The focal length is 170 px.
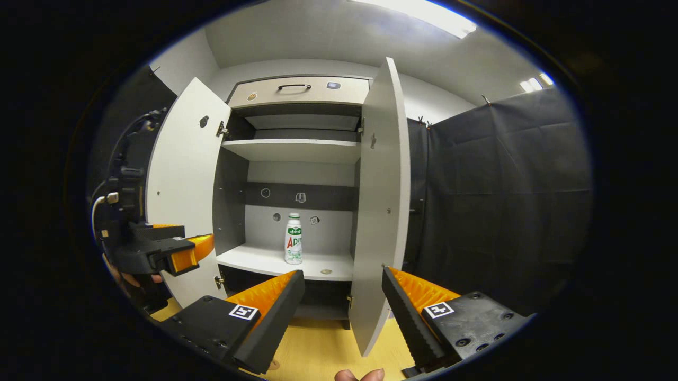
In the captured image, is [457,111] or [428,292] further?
[457,111]

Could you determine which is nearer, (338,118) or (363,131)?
(363,131)

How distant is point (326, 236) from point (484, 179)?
0.928 metres

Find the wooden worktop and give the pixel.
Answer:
(323,349)

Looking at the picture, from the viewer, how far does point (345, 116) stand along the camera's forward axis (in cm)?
56.4

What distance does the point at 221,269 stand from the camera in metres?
0.426

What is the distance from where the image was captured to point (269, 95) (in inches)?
17.16

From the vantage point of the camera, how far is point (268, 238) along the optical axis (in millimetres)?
709

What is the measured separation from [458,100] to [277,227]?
3.154 meters

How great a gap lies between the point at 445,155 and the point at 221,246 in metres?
1.386

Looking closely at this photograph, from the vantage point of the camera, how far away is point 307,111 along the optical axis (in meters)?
0.517

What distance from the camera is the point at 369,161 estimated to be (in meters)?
0.370

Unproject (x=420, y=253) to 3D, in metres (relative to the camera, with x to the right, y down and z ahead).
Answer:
(0.603, 0.503, 1.097)

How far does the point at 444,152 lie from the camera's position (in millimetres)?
1009

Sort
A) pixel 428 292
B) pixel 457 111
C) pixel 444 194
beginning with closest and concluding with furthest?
pixel 428 292, pixel 444 194, pixel 457 111

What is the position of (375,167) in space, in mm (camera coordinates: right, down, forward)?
(70, -61, 325)

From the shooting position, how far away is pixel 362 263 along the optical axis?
365mm

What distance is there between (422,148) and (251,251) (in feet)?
4.404
